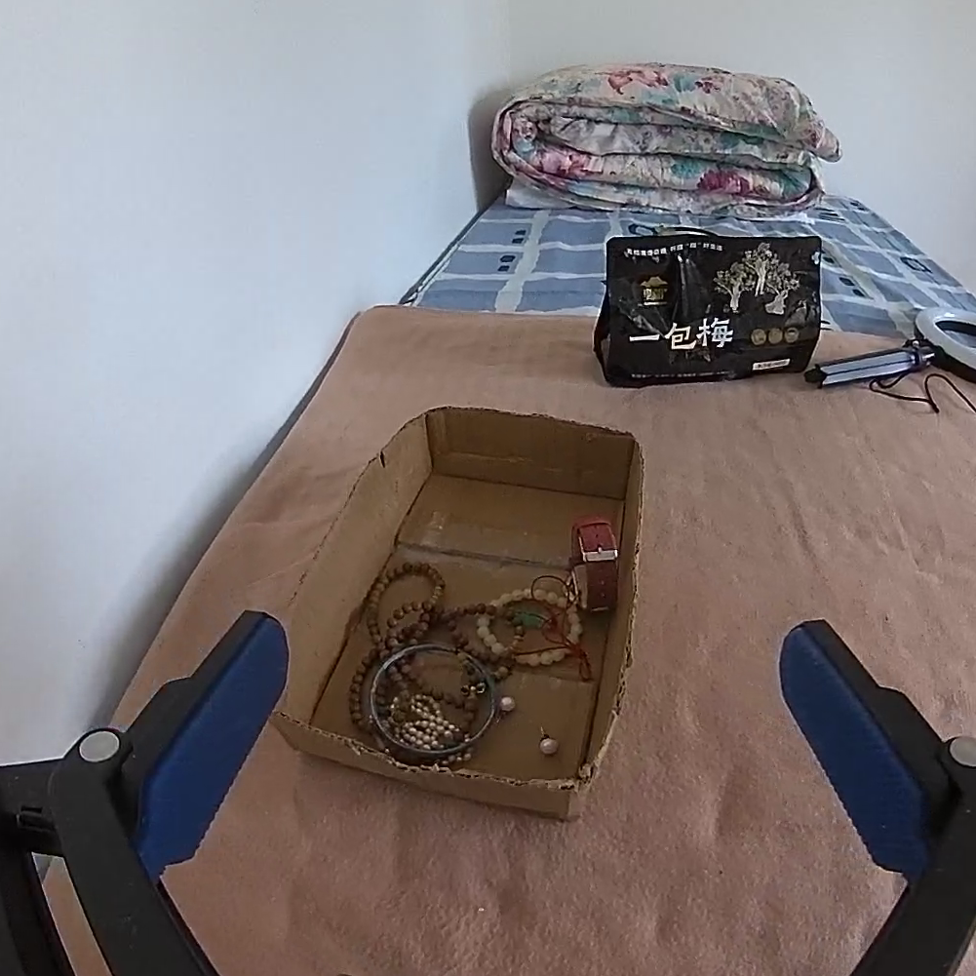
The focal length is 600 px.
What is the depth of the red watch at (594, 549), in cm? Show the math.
Real span ≈ 5.5 cm
Edges: (594, 516), (594, 610)
Span in pixels = 610 - 516 = 94 px
Depth = focal length · real span / span in pixels = 600 · 5.5 / 94 = 35.1 cm
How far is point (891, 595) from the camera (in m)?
0.360
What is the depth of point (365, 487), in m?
0.383
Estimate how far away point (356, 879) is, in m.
0.233
